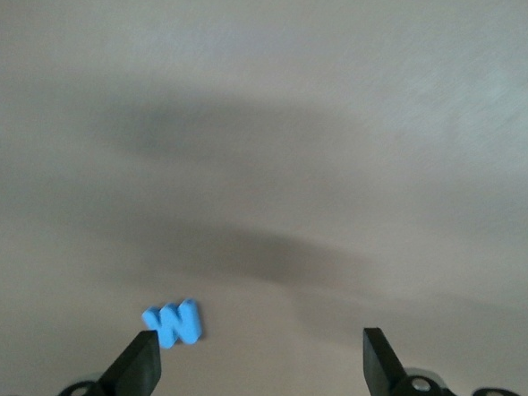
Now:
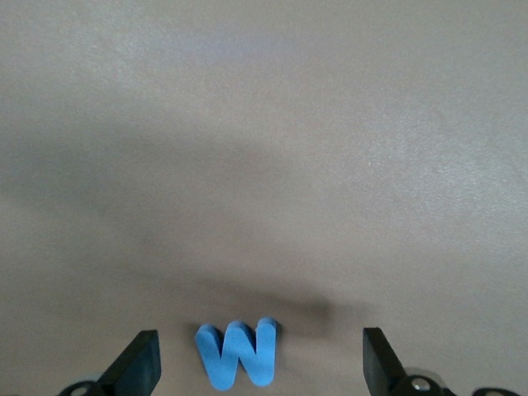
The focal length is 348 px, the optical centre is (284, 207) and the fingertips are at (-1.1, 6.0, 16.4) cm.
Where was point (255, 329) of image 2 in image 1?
[178, 307]
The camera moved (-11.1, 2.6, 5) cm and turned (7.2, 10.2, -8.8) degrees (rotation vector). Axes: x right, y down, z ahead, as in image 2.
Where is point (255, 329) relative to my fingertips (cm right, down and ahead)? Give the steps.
Same point in image 1: (178, 307)
Lens distortion: small
With the camera's turn undone = (178, 307) rotated by (-7.2, -10.2, 8.8) degrees = (79, 342)
Parallax in x = 79 - 255 = -176 px
Pixels from centre = 79 - 284 = -205 px
Depth = (focal length · move right - pixels from centre · move ahead) / parallax = (348 · (-11.1) - (-205) · 5) / (-176) = (-3862.8 - (-1025)) / (-176) = -2837.8 / (-176) = 16.1 cm
Right of the camera = (x - centre x) · depth / focal length = (255 - 284) · 16.1 / 348 = -1.3 cm
Down from the camera = (y - centre y) · depth / focal length = (329 - 207) · 16.1 / 348 = 5.6 cm
From the fingertips = (right, down, depth) - fingertips = (-1.3, 5.6, 16.1) - (-1.1, 6.0, 16.4) = (-0.2, -0.4, -0.3) cm
Is that point where the fingertips would close? yes
